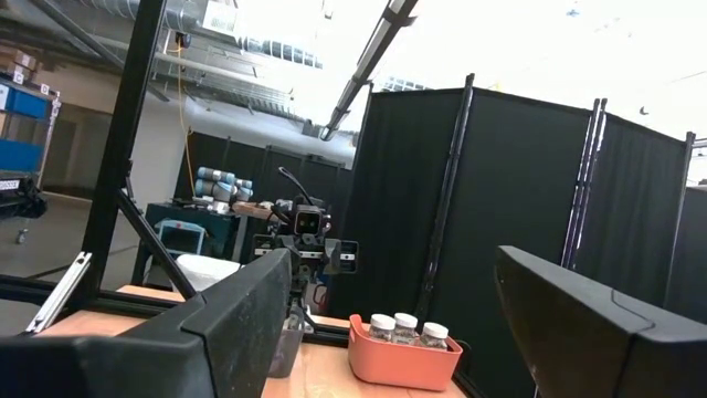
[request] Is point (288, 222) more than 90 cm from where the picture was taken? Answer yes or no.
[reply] no
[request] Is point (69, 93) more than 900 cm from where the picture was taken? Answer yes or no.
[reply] no
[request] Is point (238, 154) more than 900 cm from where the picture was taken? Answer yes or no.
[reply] no
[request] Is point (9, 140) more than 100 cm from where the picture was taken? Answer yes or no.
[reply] yes
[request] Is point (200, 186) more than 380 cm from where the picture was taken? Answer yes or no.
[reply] no
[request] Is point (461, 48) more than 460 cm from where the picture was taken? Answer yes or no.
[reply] no
